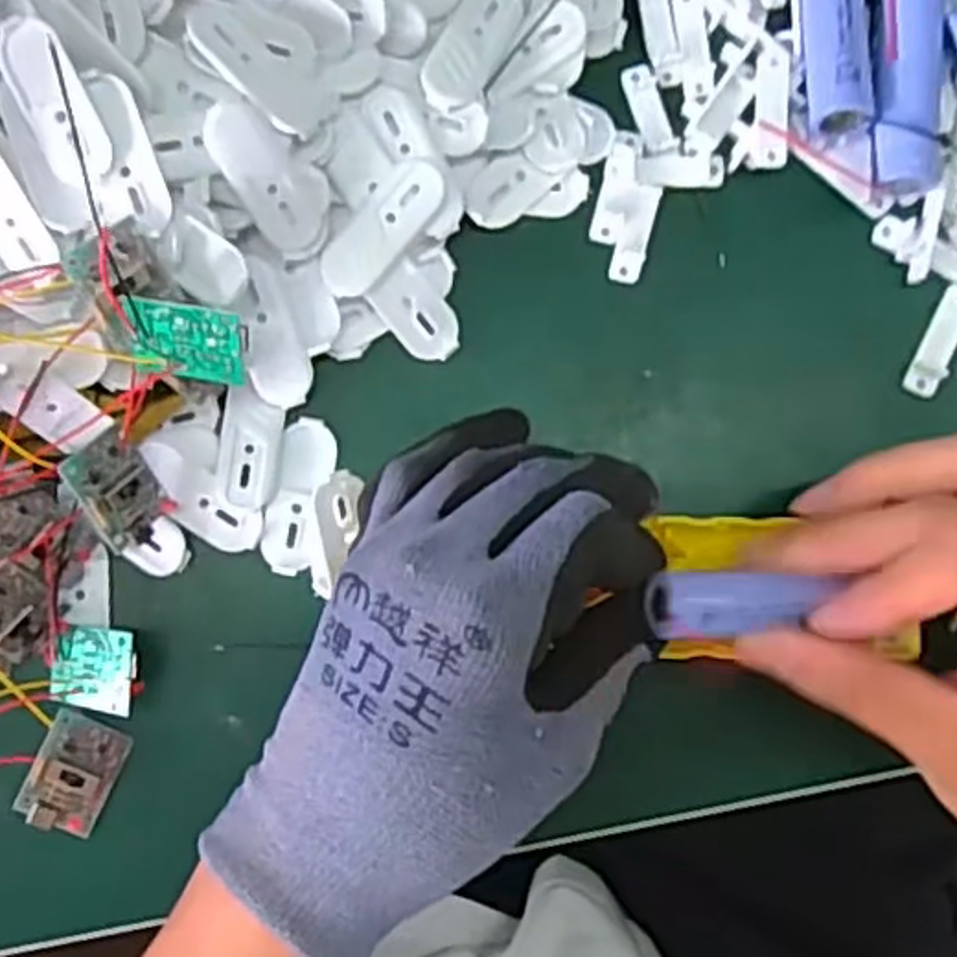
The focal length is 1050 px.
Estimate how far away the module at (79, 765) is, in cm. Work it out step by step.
Edge pixels: (97, 720), (44, 830)
True size ≈ 3.9 cm
Apparent size = sqrt((97 - 44)^2 + (830 - 720)^2) = 122 px
Distance from the camera = focal length * true size / apparent size = 1050 * 3.9 / 122 = 33.6 cm
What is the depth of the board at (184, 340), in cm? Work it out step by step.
Edge pixels: (124, 311), (245, 330)
True size ≈ 3.5 cm
Apparent size = sqrt((245 - 124)^2 + (330 - 311)^2) = 122 px
Distance from the camera = focal length * true size / apparent size = 1050 * 3.5 / 122 = 30.1 cm
